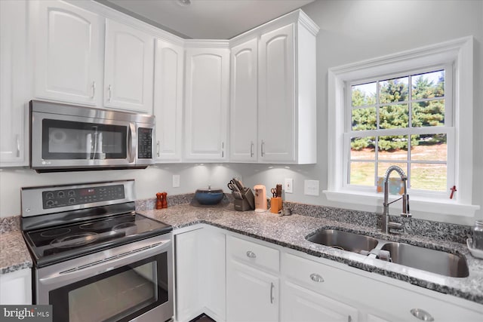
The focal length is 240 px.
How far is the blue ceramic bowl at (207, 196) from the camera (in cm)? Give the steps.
Edges: (194, 197), (224, 197)
Actual span ≈ 29.6 cm
Apparent span = 224 - 194 = 30 px
Distance from the camera = focal length · actual span / apparent span = 240 · 29.6 / 30 = 236.8 cm
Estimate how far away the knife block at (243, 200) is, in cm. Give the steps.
Edges: (245, 187), (245, 211)
Actual span ≈ 21.7 cm
Apparent span = 211 - 187 = 24 px
Distance from the camera = focal length · actual span / apparent span = 240 · 21.7 / 24 = 217.0 cm
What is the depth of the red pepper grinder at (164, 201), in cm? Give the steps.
Edges: (164, 192), (164, 208)
Actual span ≈ 15.8 cm
Apparent span = 208 - 192 = 16 px
Distance from the camera = focal length · actual span / apparent span = 240 · 15.8 / 16 = 237.0 cm
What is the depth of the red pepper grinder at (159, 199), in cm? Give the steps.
Edges: (159, 192), (159, 209)
Actual span ≈ 16.0 cm
Apparent span = 209 - 192 = 17 px
Distance from the camera = focal length · actual span / apparent span = 240 · 16.0 / 17 = 225.9 cm
